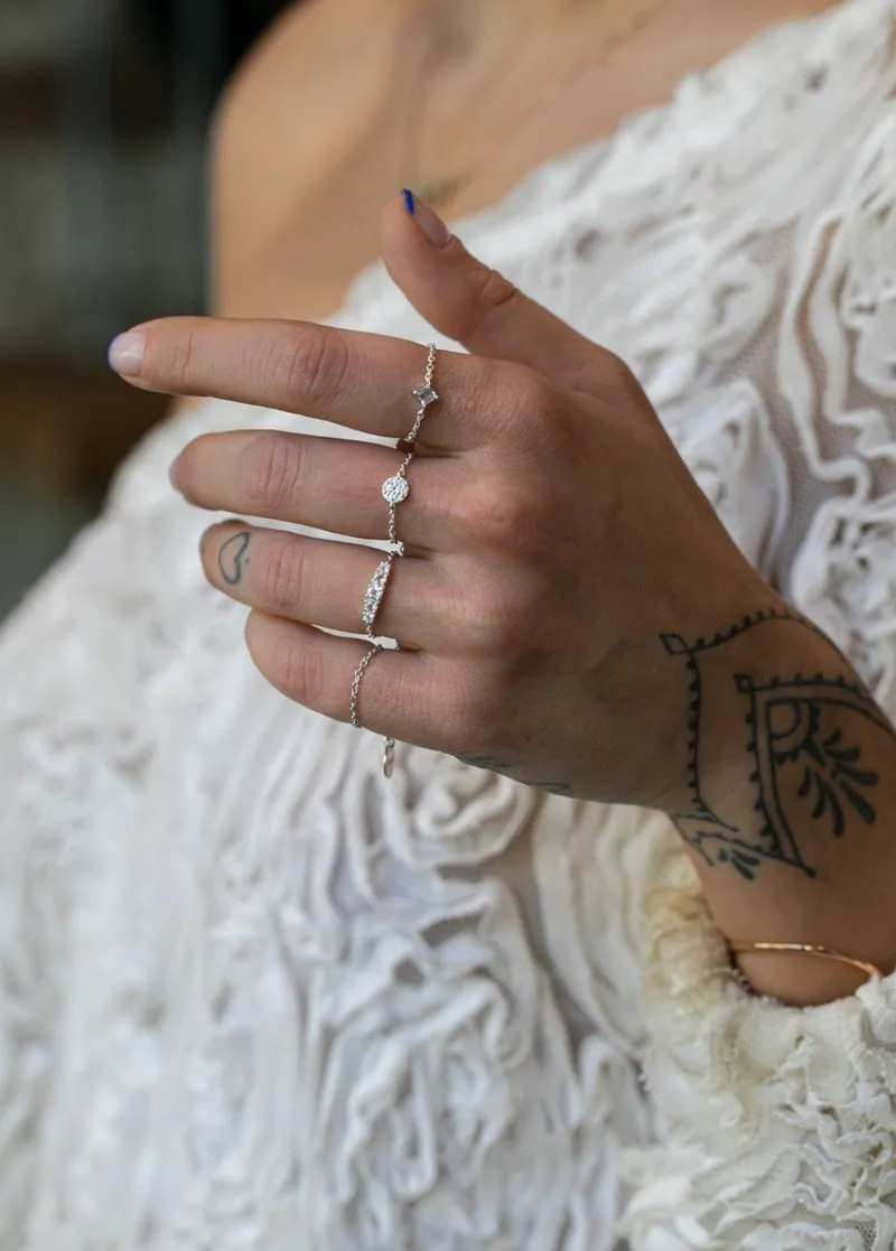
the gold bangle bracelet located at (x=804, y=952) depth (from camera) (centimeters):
38.0
